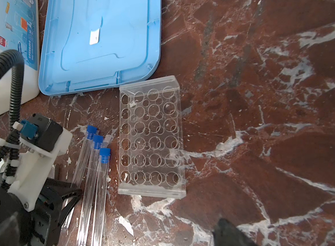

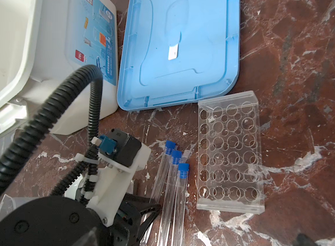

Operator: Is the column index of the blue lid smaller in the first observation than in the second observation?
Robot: yes
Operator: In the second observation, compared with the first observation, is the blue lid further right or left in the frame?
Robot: right
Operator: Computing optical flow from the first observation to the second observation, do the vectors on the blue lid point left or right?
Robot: right
